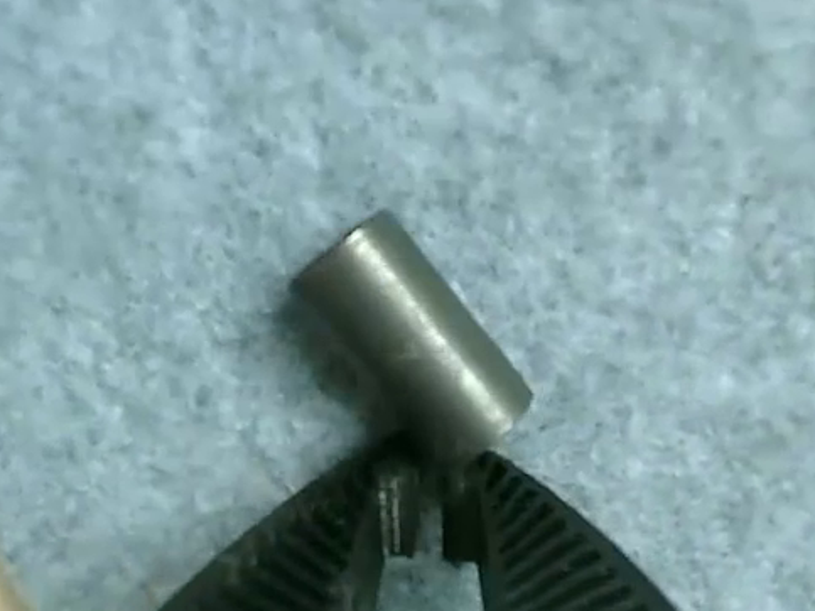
Q1. i need the depth for the dark grey sleeve @ (409, 338)
A1. 10.2 cm.

Q2. Length of the dark grey sleeve @ (409, 338) (longest side)?
A2. 3.4 cm.

Q3. Find the true width of the dark grey sleeve @ (409, 338).
A3. 1.5 cm.

